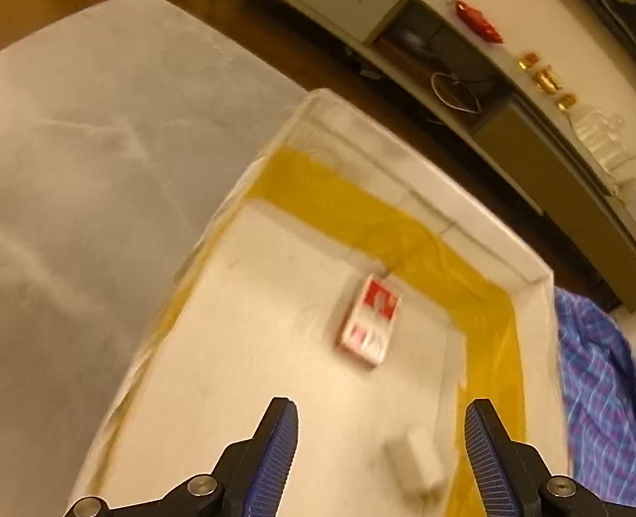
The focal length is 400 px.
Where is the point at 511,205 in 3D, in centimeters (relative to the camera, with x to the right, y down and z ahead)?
(82.5, -24.4, 160.2)

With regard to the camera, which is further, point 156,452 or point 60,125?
point 60,125

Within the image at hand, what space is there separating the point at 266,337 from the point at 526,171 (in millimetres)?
1367

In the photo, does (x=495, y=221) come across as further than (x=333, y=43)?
No

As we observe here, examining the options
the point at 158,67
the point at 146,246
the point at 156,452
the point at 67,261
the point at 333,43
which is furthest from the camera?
the point at 333,43

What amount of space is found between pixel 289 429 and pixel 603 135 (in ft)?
5.599

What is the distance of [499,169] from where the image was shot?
1367 millimetres

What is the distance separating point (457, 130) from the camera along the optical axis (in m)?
1.345

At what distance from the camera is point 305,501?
8.78 inches

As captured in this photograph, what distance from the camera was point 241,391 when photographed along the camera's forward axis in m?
0.244

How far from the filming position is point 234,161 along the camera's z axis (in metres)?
0.344

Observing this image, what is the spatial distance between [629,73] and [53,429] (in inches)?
75.25

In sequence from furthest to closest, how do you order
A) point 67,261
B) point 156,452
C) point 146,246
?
point 146,246 → point 67,261 → point 156,452

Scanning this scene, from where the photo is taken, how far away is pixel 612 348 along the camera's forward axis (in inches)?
18.14

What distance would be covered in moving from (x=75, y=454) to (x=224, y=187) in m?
0.226

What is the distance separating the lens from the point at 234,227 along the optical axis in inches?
11.91

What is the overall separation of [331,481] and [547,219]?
1.742m

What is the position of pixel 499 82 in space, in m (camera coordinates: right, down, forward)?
(0.660, -0.693, 1.331)

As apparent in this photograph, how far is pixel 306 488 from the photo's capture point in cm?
22.9

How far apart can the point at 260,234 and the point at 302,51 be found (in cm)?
137.9

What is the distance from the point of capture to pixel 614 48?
1132 millimetres

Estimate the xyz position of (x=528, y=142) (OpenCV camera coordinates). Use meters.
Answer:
(0.717, -0.429, 1.246)

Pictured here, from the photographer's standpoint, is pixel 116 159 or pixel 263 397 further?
pixel 116 159
